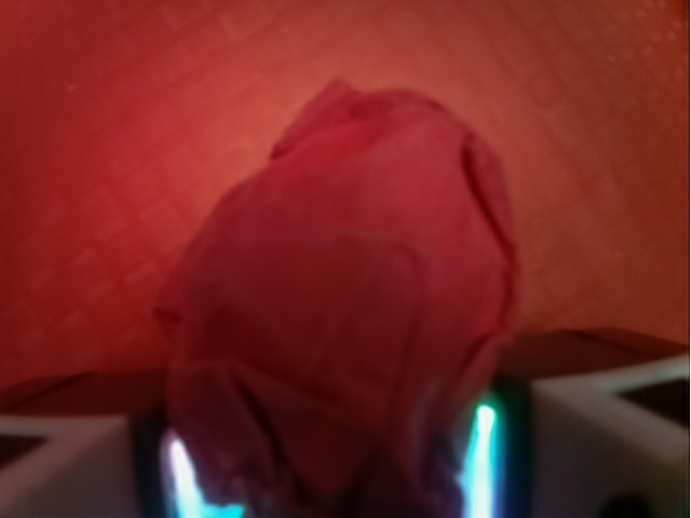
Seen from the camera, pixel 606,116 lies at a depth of 3.0 inches.
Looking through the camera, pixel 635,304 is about 3.0 inches away.
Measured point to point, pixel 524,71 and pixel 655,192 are 1.7 inches apart.
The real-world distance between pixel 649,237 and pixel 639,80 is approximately 1.5 inches.
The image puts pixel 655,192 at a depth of 3.0 inches.
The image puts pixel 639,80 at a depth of 3.0 inches.
